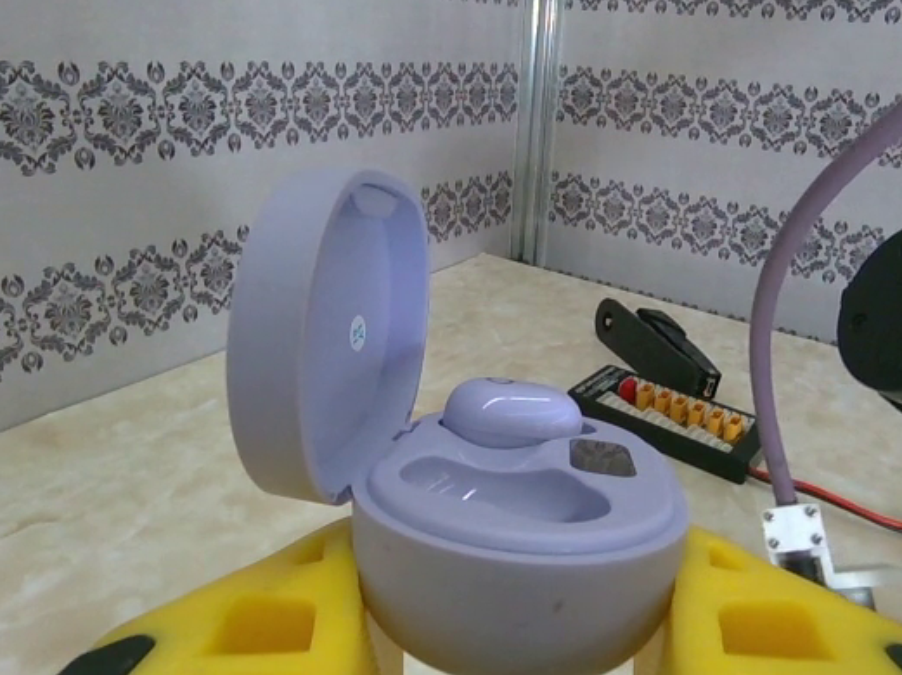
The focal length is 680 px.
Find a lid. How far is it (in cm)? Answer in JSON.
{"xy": [333, 281], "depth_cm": 9.1}
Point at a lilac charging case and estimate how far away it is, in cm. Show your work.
Position in the image: (520, 530)
Endpoints: (244, 249), (629, 655)
Size in pixels = √((629 − 244)² + (655 − 249)²) = 560 px
True size ≈ 5.6 cm
Distance = focal length × true size ÷ size in pixels = 680 × 5.6 ÷ 560 = 6.8 cm
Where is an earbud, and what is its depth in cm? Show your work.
Position in the image: (490, 411)
Endpoints: (444, 413), (580, 413)
Size in pixels = 580 − 444 = 136 px
True size ≈ 2.0 cm
Distance = focal length × true size ÷ size in pixels = 680 × 2.0 ÷ 136 = 10.0 cm
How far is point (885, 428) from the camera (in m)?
0.533
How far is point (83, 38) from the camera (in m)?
0.447
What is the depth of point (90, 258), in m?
0.486
